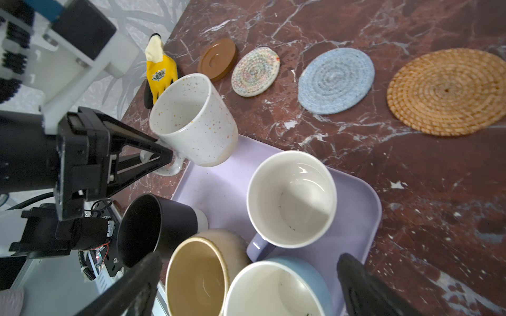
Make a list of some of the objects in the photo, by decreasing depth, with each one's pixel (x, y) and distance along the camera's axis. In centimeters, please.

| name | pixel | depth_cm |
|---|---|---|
| yellow black glove | [161, 71] | 49.4 |
| brown round coaster | [220, 57] | 42.0 |
| multicolored woven coaster | [256, 71] | 35.5 |
| lavender tray | [220, 191] | 31.6 |
| black cup | [152, 222] | 28.0 |
| light blue woven coaster | [336, 80] | 27.1 |
| beige mug | [202, 270] | 23.3 |
| light blue mug | [280, 286] | 22.0 |

